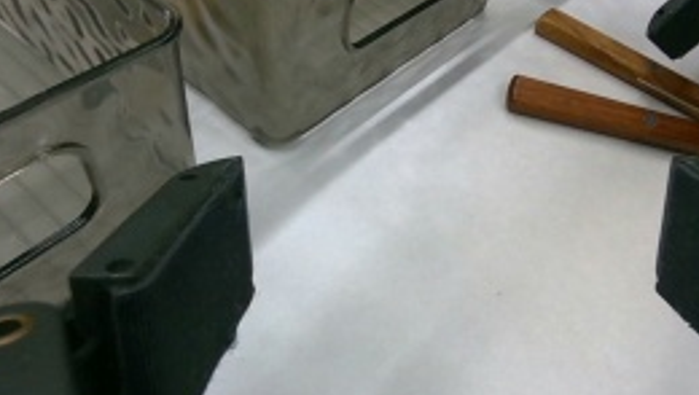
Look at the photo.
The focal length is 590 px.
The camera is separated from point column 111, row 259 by 71 millimetres.
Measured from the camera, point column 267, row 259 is 199 millimetres away.
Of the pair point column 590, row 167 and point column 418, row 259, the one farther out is point column 590, row 167.
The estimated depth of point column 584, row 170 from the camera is 234 millimetres.
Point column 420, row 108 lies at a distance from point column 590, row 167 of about 75 millimetres.
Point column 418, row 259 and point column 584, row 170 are 86 millimetres apart.
